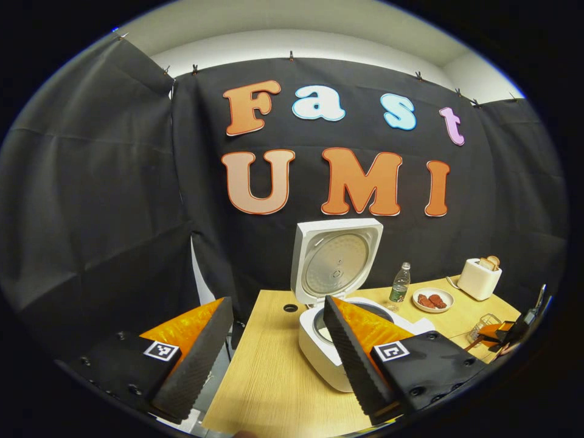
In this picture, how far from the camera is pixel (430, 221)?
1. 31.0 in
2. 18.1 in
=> 1. 31.0 in
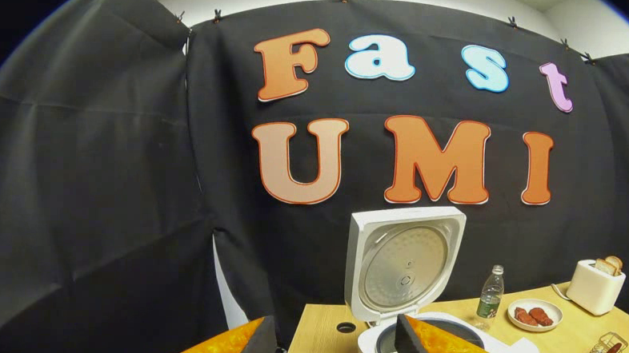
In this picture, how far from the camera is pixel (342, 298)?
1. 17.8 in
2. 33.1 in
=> 2. 33.1 in
